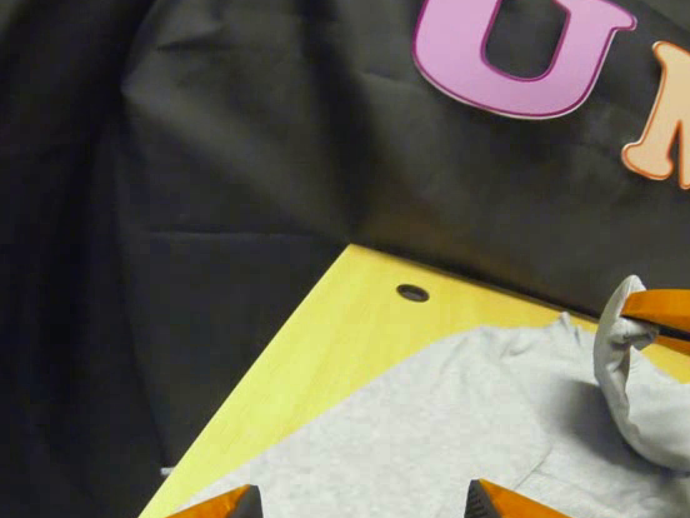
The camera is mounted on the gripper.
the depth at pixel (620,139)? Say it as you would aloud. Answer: Fifty-one centimetres
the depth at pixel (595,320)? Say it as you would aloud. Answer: Sixty-five centimetres
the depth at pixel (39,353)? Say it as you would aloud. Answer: Forty-two centimetres
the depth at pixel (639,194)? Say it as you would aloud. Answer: Fifty-four centimetres
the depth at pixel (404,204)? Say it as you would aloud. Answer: Sixty-six centimetres
